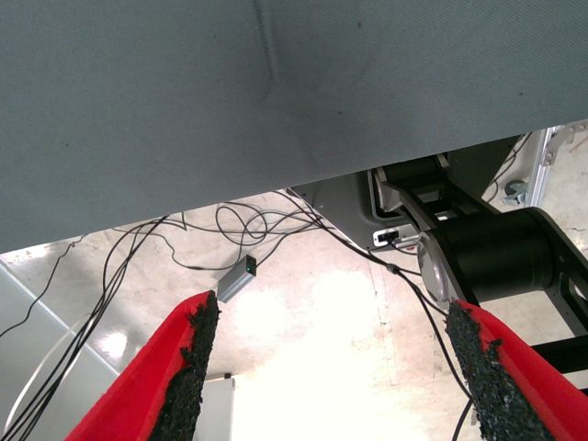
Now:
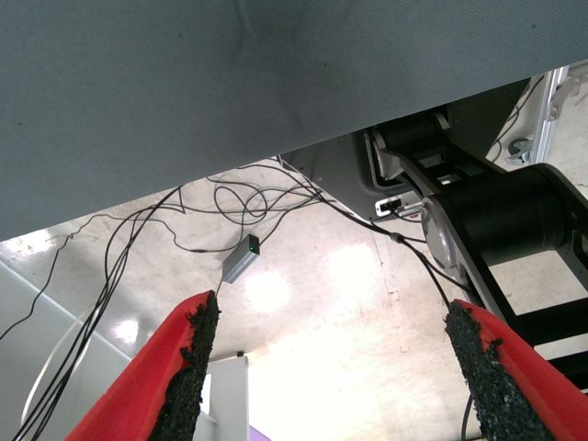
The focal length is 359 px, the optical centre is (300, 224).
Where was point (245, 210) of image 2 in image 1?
[245, 231]
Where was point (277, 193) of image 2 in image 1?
[277, 216]
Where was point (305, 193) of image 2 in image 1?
[305, 218]
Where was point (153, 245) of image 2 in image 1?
[151, 259]
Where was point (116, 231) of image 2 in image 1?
[117, 243]
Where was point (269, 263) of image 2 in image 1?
[264, 285]
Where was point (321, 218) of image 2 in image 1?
[319, 244]
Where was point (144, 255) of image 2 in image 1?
[141, 269]
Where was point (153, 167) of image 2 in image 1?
[179, 190]
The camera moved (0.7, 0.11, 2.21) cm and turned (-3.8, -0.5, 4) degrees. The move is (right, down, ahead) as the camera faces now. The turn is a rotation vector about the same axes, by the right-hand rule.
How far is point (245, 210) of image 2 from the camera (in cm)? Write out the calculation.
Same point in image 1: (245, 231)
Lens distortion: small
Corrected for the turn = (245, 231) rotated by (3.8, 0.5, -4) degrees = (248, 211)
Shift in x = 248 - 245 = 3 px, too small to triangulate
Depth ≈ 135.9 cm
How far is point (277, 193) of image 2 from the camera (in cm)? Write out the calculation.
Same point in image 1: (277, 216)
Lens distortion: small
Corrected for the turn = (277, 216) rotated by (3.8, 0.5, -4) degrees = (279, 194)
Shift in x = 279 - 277 = 2 px, too small to triangulate
Depth ≈ 132.9 cm
